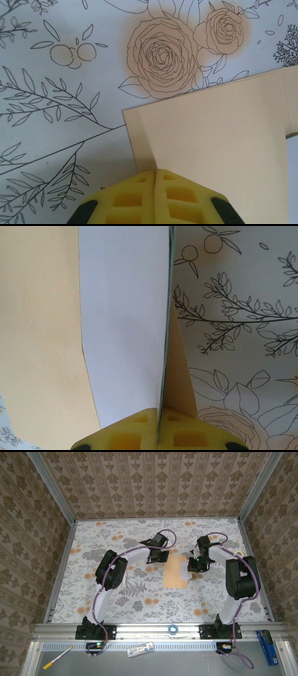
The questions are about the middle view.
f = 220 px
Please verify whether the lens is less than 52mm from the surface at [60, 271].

no

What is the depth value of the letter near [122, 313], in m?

0.095m

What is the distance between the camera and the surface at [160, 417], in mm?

79mm

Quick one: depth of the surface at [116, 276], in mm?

90mm

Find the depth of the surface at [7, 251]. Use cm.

11.7cm

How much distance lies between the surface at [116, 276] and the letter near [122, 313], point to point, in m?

0.016m

